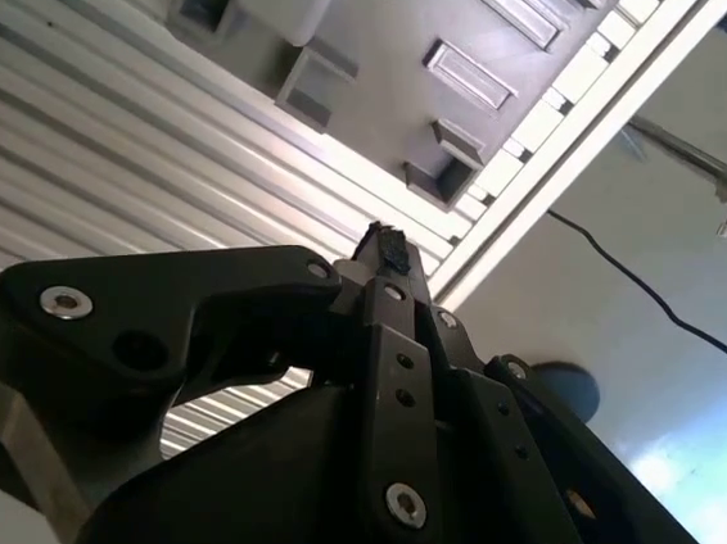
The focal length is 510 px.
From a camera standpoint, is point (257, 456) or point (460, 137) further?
point (460, 137)

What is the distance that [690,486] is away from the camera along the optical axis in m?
1.787

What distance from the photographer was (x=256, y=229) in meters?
0.382

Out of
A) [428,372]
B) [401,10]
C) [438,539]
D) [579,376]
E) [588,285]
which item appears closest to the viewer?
[438,539]

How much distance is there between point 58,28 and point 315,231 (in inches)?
8.05

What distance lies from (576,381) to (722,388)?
473 mm

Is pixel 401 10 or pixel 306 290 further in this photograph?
pixel 401 10

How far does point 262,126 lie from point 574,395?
4.815 ft

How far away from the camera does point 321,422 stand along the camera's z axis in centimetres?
7.9

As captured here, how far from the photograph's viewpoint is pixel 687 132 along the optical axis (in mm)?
1128

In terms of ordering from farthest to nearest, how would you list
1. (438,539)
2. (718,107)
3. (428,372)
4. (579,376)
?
(579,376)
(718,107)
(428,372)
(438,539)

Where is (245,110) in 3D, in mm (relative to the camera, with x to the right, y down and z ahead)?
(-77, -106, 337)

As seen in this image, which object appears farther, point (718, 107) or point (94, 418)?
point (718, 107)

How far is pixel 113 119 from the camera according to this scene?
341mm

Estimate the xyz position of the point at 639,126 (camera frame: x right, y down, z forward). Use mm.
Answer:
(349, -185, 632)

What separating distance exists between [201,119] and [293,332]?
27.7 cm

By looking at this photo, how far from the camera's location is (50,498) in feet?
0.215

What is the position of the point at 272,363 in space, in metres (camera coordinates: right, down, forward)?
(-0.018, 0.019, 0.103)

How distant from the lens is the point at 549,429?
0.326 ft

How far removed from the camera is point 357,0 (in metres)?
0.294

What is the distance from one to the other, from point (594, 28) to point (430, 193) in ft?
0.445

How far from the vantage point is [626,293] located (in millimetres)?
1352
